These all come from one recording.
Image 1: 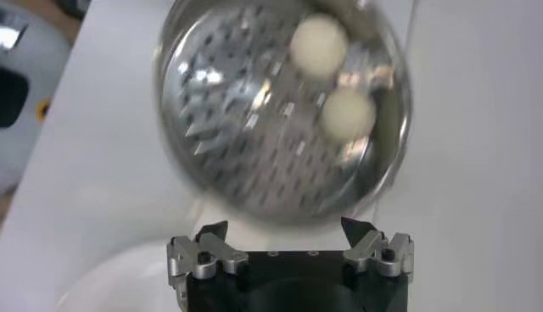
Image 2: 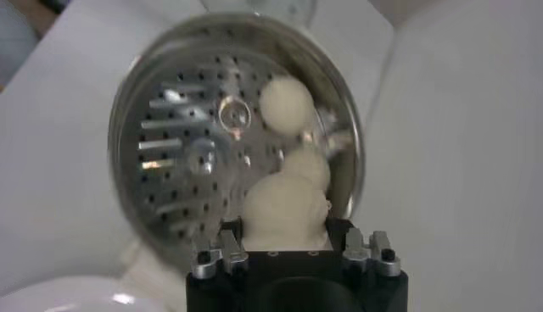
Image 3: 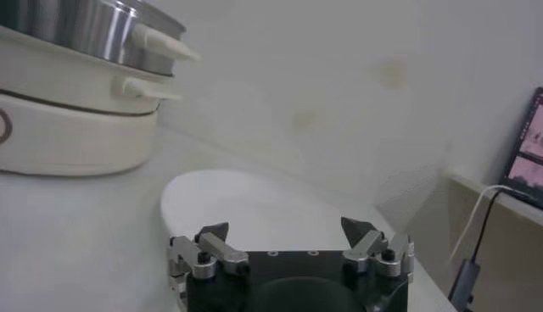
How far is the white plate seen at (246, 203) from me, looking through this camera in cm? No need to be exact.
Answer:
44 centimeters
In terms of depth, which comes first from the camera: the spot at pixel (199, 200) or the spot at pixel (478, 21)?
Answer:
the spot at pixel (199, 200)
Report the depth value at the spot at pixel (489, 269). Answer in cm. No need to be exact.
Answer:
55 centimeters
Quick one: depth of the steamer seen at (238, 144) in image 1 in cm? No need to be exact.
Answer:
34 centimeters
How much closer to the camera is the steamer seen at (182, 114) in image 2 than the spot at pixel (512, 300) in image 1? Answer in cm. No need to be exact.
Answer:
18 centimeters
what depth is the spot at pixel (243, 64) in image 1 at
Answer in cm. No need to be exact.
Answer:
35 centimeters
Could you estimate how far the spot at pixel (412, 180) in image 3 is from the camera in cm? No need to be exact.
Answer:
71 centimeters
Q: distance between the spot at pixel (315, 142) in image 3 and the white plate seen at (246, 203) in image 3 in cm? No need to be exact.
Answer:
32 centimeters
